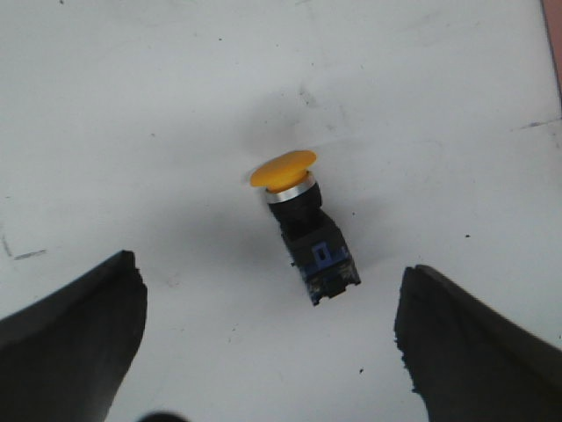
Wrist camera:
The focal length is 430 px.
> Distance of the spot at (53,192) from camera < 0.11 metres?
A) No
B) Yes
A
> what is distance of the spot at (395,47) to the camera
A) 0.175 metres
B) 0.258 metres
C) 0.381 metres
B
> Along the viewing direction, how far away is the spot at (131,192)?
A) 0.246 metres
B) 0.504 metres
A
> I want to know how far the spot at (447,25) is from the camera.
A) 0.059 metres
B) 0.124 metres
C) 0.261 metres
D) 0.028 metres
C
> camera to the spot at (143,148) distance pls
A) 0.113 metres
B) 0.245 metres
B
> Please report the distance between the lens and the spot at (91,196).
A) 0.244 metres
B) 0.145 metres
A
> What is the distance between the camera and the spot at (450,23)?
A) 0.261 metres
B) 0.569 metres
A
